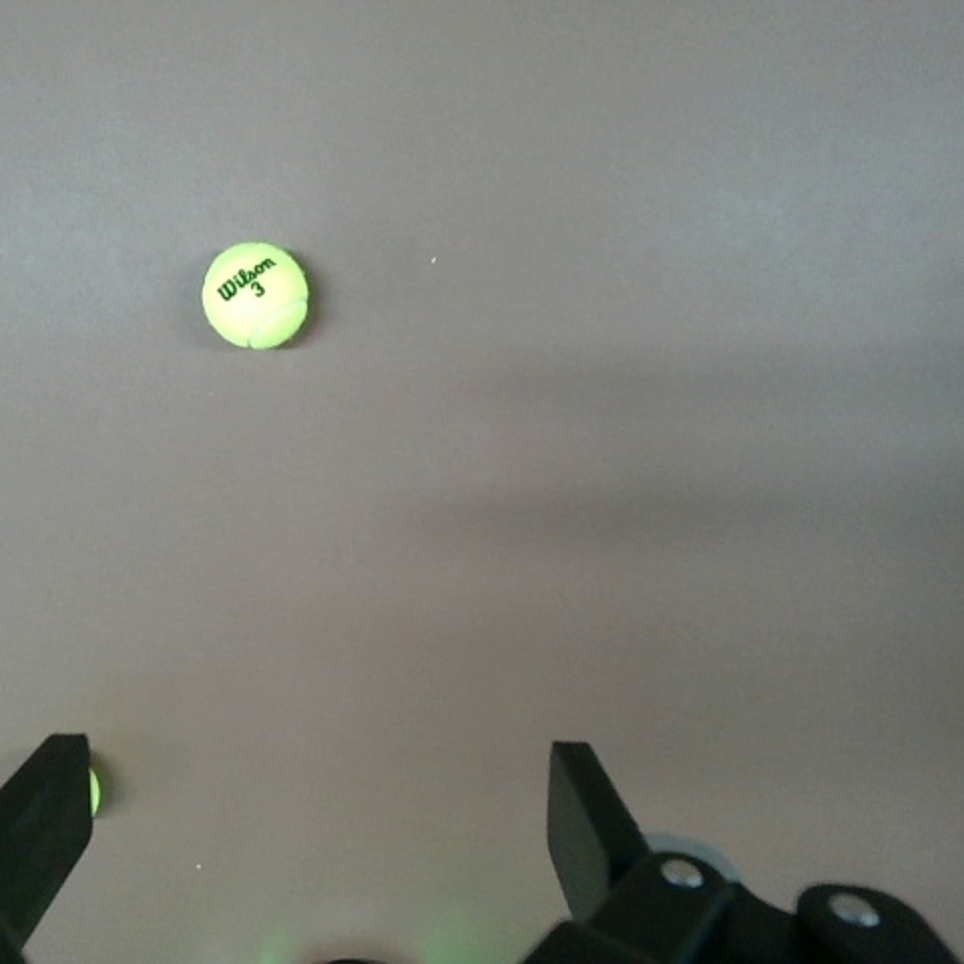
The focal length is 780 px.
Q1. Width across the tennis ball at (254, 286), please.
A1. 6.5 cm or so.

